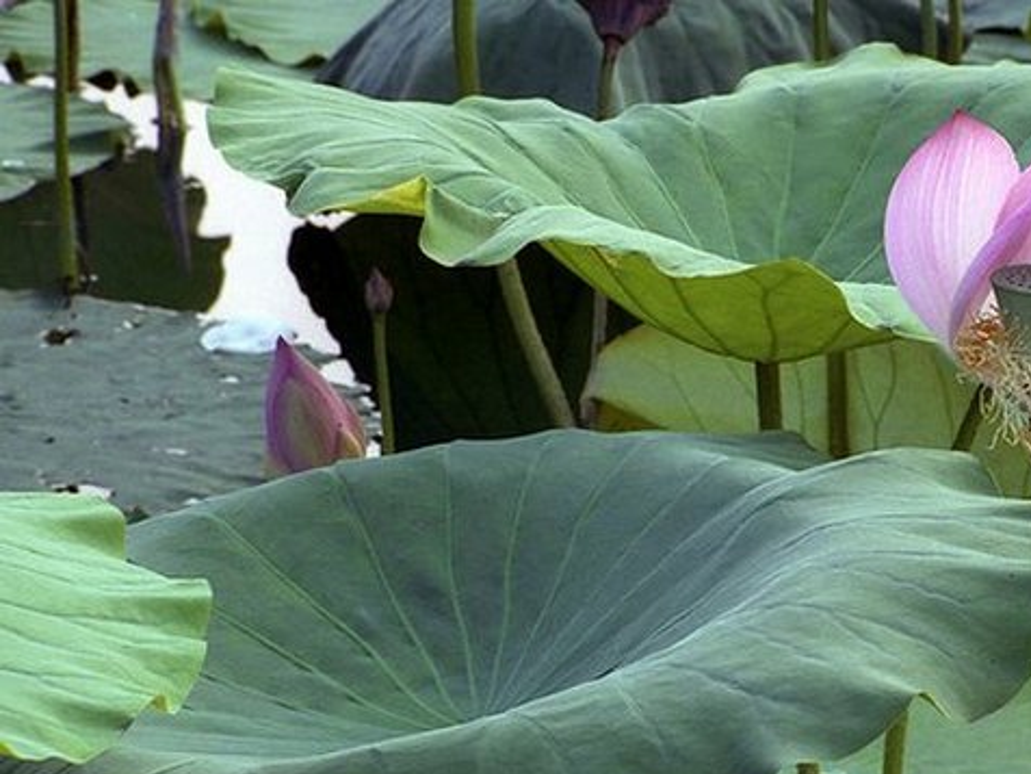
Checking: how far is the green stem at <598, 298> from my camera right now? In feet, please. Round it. roughly 9 feet
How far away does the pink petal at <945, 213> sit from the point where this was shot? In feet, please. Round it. roughly 6 feet
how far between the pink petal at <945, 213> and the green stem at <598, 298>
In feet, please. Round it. roughly 3 feet
